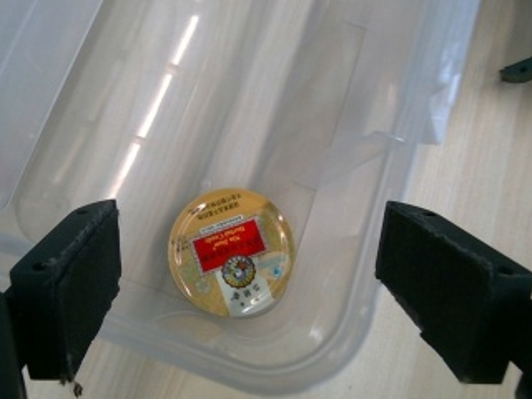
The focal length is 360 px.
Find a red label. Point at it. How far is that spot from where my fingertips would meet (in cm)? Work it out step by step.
Where the fingertips would meet: pixel (248, 223), depth: about 11.4 cm
Red label: pixel (231, 250), depth: about 19.9 cm
Ahead = object depth - fingertip depth = 19.9 - 11.4 = 8.5 cm
Right of the fingertips: about -0.2 cm
Down from the fingertips: about 2.0 cm
Straight-line distance = sqrt(ahead^2 + right^2 + down^2) = sqrt(8.5^2 + (-0.2)^2 + 2.0^2) = 8.7 cm
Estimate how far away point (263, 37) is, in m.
0.249
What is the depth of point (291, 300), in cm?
22.1
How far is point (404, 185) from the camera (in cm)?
23.4
